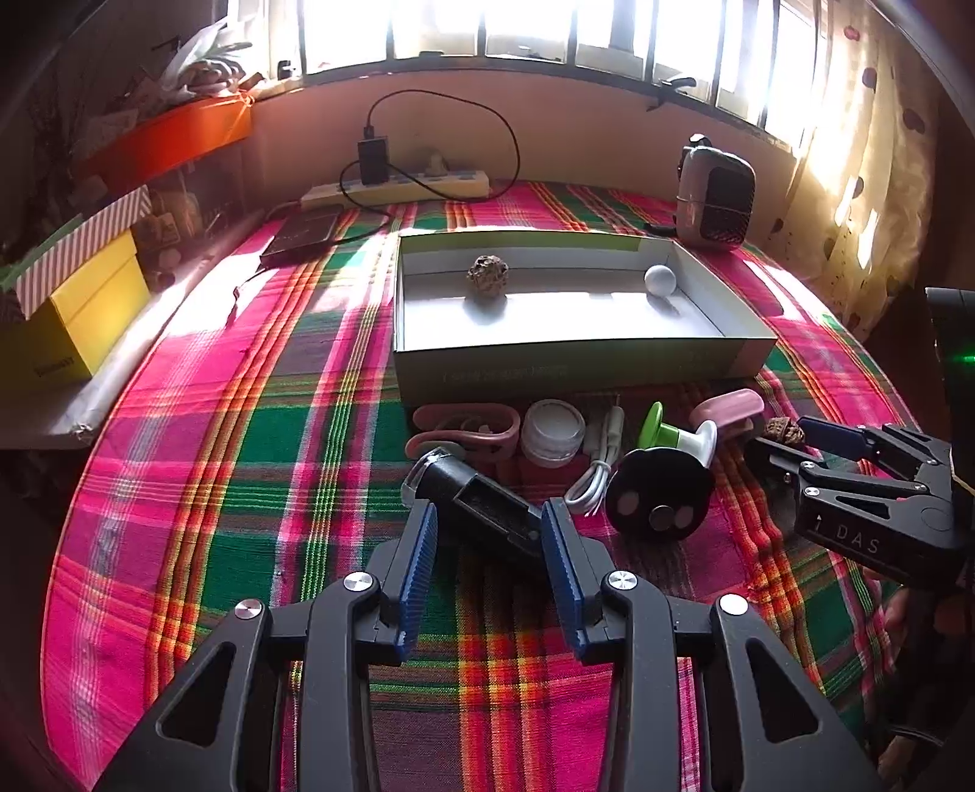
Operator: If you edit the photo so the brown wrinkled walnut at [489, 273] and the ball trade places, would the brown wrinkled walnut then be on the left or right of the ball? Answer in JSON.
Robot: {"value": "right"}
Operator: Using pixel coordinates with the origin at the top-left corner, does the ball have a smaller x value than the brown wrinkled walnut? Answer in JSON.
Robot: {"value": "no"}
